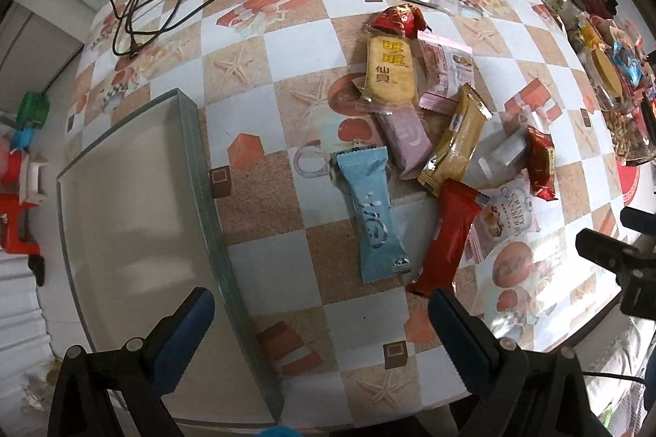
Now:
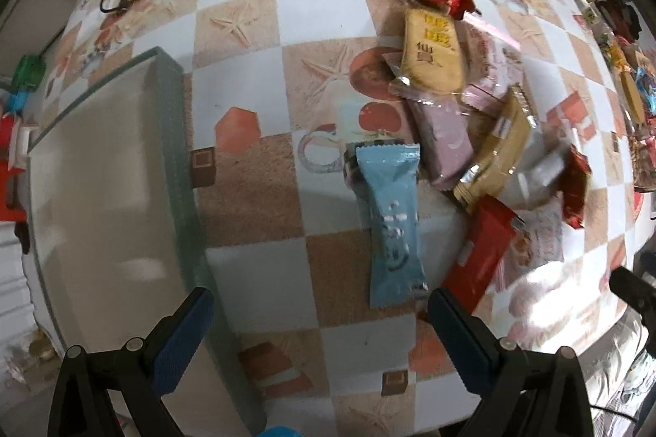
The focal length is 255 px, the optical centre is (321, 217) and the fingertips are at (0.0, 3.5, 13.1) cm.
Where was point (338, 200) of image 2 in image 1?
[328, 197]
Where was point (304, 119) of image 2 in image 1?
[296, 138]
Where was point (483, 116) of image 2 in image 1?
[441, 116]
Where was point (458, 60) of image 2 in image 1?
[412, 74]
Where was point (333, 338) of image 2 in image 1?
[335, 313]
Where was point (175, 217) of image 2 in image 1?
[203, 224]
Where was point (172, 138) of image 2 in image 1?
[196, 161]
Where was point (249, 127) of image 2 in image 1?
[255, 148]
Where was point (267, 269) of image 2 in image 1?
[276, 258]
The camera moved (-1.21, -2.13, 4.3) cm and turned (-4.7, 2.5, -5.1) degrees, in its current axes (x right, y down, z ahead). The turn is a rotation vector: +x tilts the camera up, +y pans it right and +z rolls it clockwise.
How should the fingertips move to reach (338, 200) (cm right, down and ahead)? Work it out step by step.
In image 1: (328, 197)
Lens distortion: small
Without the rotation = (328, 197) rotated by (4.7, -2.5, 5.1) degrees = (320, 176)
Parallax in y = 176 - 200 = -24 px
Pixels from centre = 176 - 217 = -41 px
Depth = (focal length × move down - pixels from centre × move ahead) / parallax = (255 × (-2.13) - (-41) × 4.3) / (-24) = (-543.15 - (-176.3)) / (-24) = -366.85 / (-24) = 15.3 cm
Right of the camera = (x - centre x) × depth / focal length = (338 - 321) × 15.3 / 255 = 1.0 cm
Down from the camera = (y - centre y) × depth / focal length = (200 - 217) × 15.3 / 255 = -1.0 cm
Offset = (right, down, depth) - fingertips = (1.0, -1.0, 15.3) - (0.0, 3.5, 13.1) = (1.0, -4.5, 2.2) cm
If I closed now, would that point be between the fingertips? no
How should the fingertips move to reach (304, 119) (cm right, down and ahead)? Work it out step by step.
In image 1: (296, 138)
Lens distortion: small
Without the rotation = (296, 138) rotated by (4.7, -2.5, 5.1) degrees = (292, 111)
Parallax in x = 292 - 304 = -12 px
Pixels from centre = 292 - 321 = -29 px
Depth = (focal length × move right - pixels from centre × move ahead) / parallax = (255 × (-1.21) - (-29) × 4.3) / (-12) = (-308.55 - (-124.7)) / (-12) = -183.85 / (-12) = 15.3 cm
Right of the camera ≈ -1.1 cm
Down from the camera ≈ -6.2 cm
Offset = (right, down, depth) - fingertips = (-1.1, -6.2, 15.3) - (0.0, 3.5, 13.1) = (-1.1, -9.7, 2.2) cm
If I closed now, would that point be between the fingertips? no
